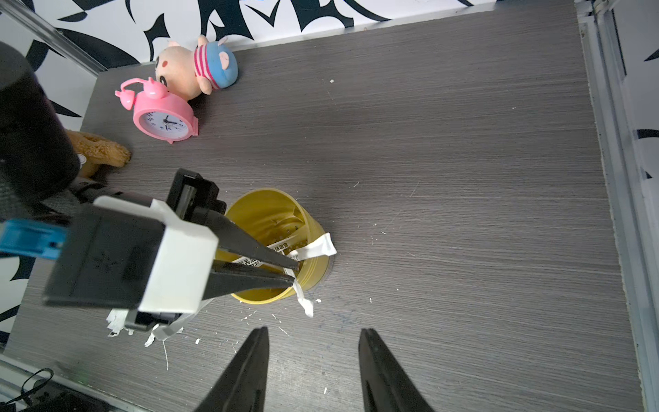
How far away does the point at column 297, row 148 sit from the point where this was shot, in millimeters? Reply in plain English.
The camera is separated from the point at column 297, row 148 by 447 mm.
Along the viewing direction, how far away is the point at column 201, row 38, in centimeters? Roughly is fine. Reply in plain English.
The camera is separated from the point at column 201, row 38 by 49 cm.
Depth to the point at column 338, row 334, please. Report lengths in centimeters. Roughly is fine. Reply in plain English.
The point at column 338, row 334 sits 35 cm from the camera.
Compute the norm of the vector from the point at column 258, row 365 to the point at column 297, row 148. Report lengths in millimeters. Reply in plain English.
The distance from the point at column 258, row 365 to the point at column 297, row 148 is 404 mm.
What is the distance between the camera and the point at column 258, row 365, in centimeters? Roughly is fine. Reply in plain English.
In this image, the depth of the point at column 258, row 365 is roughly 7 cm.
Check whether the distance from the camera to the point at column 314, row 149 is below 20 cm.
No.
